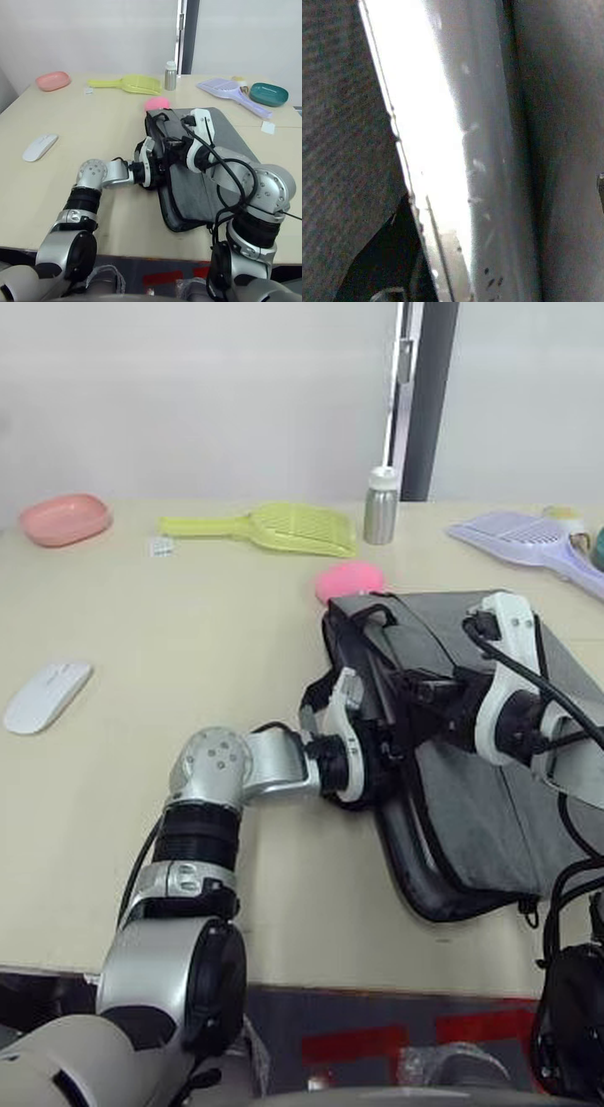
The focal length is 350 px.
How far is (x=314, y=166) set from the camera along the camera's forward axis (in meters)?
0.075

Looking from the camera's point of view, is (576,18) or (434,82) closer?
(434,82)

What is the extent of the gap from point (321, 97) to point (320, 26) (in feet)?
0.047

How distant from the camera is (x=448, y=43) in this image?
0.198 ft

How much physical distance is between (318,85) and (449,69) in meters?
0.030

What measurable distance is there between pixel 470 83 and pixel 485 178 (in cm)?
1.7

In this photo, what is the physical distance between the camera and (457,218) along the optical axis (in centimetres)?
6.2

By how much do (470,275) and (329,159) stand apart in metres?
0.039

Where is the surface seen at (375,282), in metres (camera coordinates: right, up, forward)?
(-0.013, -0.023, 0.063)

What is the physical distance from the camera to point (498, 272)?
0.066 metres

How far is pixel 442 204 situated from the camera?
0.061 m

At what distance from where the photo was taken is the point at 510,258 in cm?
6.8

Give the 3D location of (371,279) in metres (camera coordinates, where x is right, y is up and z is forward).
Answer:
(-0.014, -0.023, 0.063)

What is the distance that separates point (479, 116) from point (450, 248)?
24 millimetres

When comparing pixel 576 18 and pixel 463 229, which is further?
pixel 576 18

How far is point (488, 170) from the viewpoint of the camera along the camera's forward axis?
6.4cm

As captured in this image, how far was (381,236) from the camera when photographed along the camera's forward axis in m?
0.070

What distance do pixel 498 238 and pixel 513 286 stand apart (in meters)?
0.012

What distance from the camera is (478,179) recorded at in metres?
0.063

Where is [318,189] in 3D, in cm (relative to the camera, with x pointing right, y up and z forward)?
(-2.8, -0.8, 7.7)
